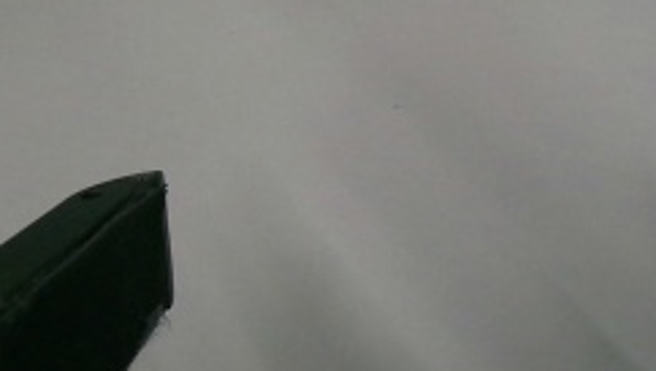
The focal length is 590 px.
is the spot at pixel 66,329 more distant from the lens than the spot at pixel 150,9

no

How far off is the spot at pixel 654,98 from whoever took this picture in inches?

approximately 5.7 inches

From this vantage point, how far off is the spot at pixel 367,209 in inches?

approximately 5.7 inches

